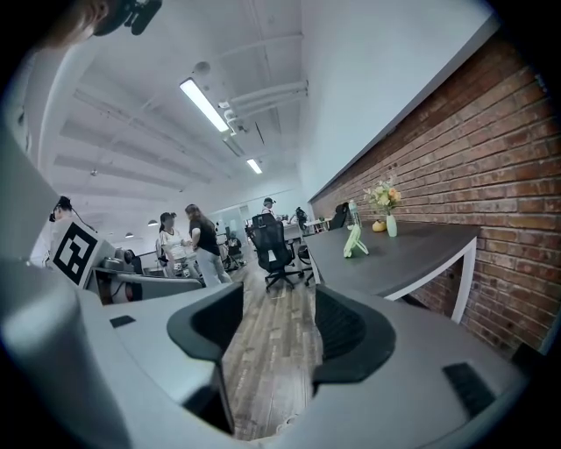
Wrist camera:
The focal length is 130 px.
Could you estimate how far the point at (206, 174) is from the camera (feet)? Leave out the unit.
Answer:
15.6
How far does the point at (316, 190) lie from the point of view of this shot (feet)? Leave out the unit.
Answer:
10.6
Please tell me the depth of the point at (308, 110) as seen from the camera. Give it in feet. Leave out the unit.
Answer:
6.2
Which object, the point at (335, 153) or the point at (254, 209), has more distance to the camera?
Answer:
point at (254, 209)
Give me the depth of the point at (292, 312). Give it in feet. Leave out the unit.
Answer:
4.3
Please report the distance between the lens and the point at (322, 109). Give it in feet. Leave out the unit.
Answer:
4.5
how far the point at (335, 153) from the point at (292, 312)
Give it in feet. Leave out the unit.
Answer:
6.6
